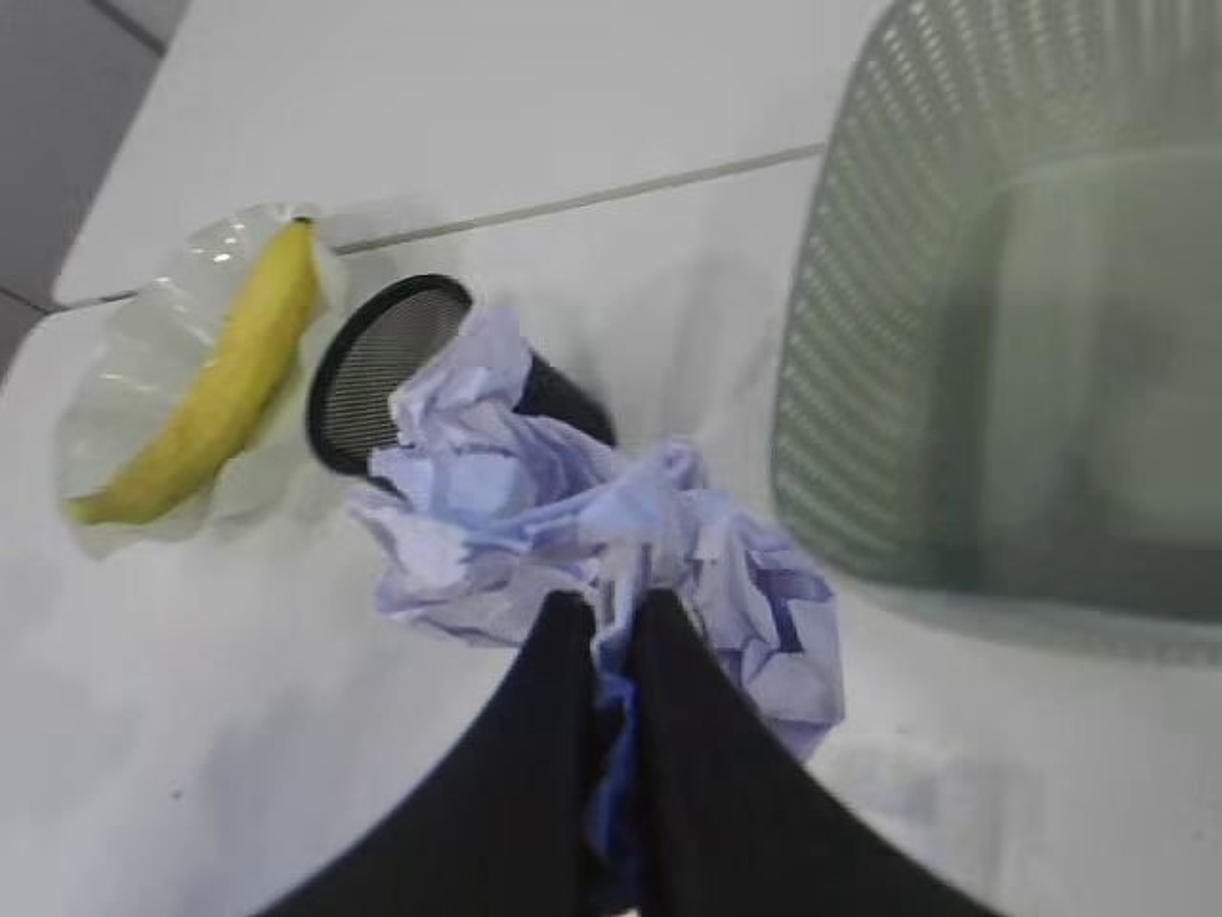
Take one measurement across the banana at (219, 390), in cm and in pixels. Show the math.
Actual size ≈ 17.3 cm
Opposite edges: (118, 522), (316, 264)
Apparent size = √((316 − 118)² + (522 − 264)²) = 325 px
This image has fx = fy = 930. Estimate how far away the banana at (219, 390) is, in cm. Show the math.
Distance = focal length × actual size / apparent size = 930 × 17.3 / 325 = 49.5 cm
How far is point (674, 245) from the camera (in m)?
0.45
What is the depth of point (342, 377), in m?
0.38
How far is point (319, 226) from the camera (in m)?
0.54
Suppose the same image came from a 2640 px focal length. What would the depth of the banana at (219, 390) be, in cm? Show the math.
Distance = focal length × actual size / apparent size = 2640 × 17.3 / 325 = 140.5 cm
